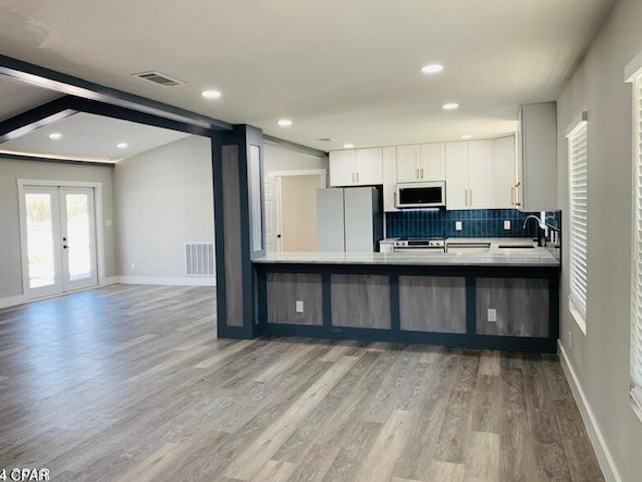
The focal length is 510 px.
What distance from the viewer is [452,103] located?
183 inches

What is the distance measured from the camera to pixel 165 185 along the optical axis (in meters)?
9.80

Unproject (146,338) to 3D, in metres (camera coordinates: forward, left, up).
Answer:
(5.66, 1.95, -1.09)

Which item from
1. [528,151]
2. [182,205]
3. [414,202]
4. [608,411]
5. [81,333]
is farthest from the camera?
[182,205]

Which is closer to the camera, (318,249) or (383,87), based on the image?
(383,87)

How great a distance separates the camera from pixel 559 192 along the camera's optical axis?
172 inches

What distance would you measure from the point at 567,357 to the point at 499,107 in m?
2.34

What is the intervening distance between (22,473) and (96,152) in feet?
24.2

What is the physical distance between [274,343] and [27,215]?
564 cm

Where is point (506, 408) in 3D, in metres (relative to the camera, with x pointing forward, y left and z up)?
(3.45, -1.24, -1.12)

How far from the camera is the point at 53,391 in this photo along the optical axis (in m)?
4.03

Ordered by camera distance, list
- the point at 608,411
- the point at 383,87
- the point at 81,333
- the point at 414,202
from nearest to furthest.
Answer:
1. the point at 608,411
2. the point at 383,87
3. the point at 81,333
4. the point at 414,202

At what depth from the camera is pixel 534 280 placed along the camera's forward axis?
15.5ft

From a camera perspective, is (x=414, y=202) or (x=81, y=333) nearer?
(x=81, y=333)

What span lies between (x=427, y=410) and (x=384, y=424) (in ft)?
1.23

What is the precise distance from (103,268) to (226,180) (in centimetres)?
571

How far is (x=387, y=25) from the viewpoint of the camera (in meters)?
2.65

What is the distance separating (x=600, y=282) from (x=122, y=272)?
9.41 metres

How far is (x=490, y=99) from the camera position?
14.8ft

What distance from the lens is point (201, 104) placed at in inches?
174

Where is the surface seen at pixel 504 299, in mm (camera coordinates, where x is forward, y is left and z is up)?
(4843, -1723, -552)

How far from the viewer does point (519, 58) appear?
331cm

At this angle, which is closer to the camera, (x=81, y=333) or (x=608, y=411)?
(x=608, y=411)
